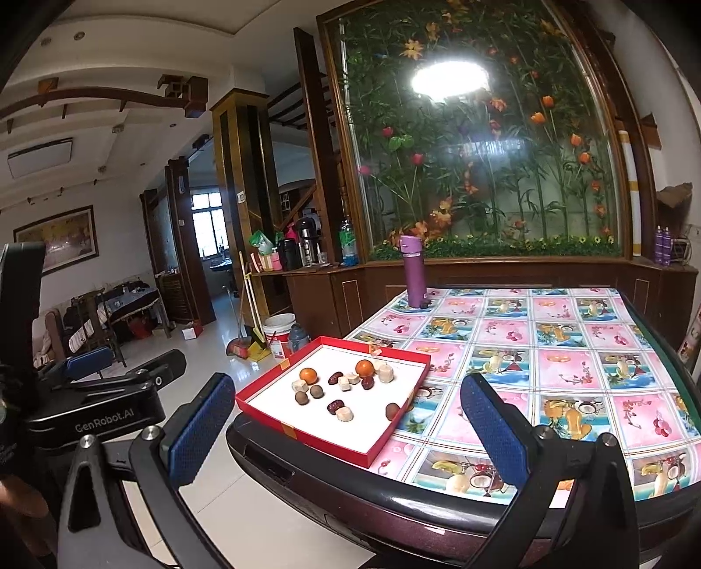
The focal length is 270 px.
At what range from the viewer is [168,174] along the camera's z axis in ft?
9.45

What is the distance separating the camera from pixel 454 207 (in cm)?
140.8

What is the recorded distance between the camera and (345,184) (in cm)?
171.1

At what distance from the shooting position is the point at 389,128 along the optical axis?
144.2 centimetres

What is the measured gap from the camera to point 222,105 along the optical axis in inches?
75.46

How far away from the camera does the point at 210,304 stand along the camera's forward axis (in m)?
3.50

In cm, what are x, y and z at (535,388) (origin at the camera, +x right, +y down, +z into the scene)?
(30.0, 14.9, 33.6)

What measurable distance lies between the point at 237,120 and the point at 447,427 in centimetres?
256.5

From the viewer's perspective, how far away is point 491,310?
0.67 metres

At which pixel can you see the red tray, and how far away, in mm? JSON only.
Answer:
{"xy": [333, 442], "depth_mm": 296}

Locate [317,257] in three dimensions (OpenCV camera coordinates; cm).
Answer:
(-22.1, -28.7, 200.9)

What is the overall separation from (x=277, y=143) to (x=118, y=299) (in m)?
3.58

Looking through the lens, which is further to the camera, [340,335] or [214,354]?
[214,354]

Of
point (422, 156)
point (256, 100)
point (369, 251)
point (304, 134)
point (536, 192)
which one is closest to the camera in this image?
point (536, 192)

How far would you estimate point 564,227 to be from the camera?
1129 millimetres

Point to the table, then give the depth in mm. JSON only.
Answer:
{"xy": [570, 350], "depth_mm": 392}

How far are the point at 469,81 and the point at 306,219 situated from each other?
1.55 meters

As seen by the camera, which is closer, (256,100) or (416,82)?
(416,82)

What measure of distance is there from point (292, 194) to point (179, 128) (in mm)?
3465
